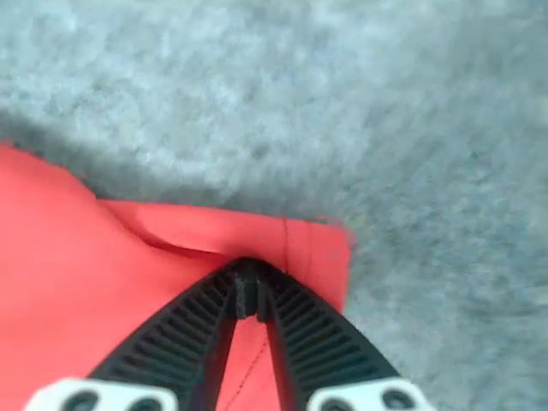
What's the range from the camera to the red shirt located at (104, 283)?
A) 12cm
B) 22cm
C) 6cm
Answer: A)
Quick one: depth of point (378, 64)?
A) 5cm
B) 11cm
Answer: B)
How far away from the viewer does point (19, 169) sit?
A) 18cm
B) 11cm
Answer: B)
